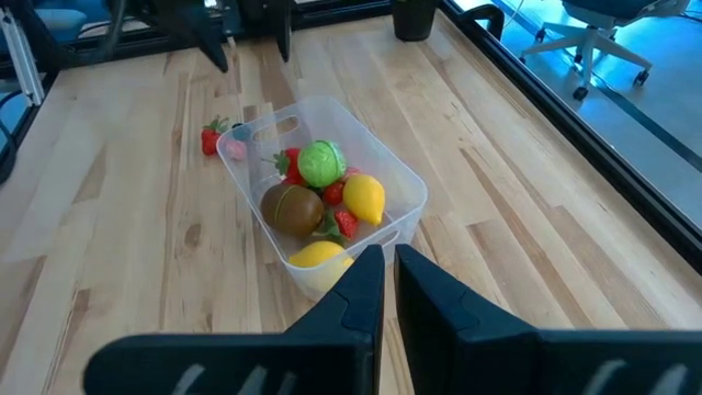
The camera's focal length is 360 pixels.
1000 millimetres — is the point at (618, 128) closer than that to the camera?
no

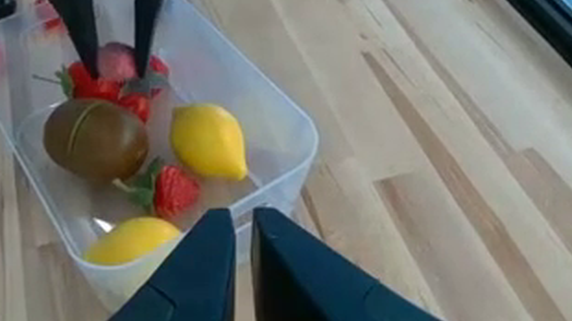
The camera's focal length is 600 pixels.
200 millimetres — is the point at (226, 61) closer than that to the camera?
no

